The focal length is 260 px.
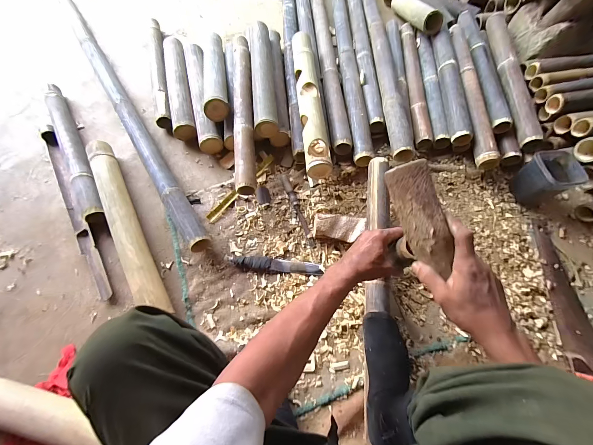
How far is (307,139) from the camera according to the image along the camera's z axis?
2.424ft

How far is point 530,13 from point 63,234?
1.74 meters

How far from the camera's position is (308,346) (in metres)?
0.35

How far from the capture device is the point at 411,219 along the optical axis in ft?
1.30

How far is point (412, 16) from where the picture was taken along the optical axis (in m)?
1.05

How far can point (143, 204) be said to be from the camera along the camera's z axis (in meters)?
0.78

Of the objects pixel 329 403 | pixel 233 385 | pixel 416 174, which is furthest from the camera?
pixel 329 403

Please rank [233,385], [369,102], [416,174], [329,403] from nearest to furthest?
[233,385] < [416,174] < [329,403] < [369,102]

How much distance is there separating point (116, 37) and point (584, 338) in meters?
1.92

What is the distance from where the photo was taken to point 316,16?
1.14 m

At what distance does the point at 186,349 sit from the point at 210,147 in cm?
65.4

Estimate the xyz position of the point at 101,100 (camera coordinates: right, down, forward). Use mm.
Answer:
(-744, -463, 988)

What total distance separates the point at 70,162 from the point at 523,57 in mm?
1620

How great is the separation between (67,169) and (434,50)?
131.5cm

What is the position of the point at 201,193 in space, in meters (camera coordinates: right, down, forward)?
(-0.292, -0.089, 0.798)

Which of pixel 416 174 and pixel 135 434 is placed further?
pixel 416 174

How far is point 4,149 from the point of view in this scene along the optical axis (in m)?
0.87

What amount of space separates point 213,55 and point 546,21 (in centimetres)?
120.9

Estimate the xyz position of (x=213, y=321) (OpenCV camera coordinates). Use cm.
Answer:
(-20.8, 24.8, 64.7)

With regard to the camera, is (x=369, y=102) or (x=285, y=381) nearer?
(x=285, y=381)

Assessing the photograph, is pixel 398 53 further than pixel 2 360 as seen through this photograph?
Yes

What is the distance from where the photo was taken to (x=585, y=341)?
61.2 cm

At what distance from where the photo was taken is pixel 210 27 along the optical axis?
1159mm
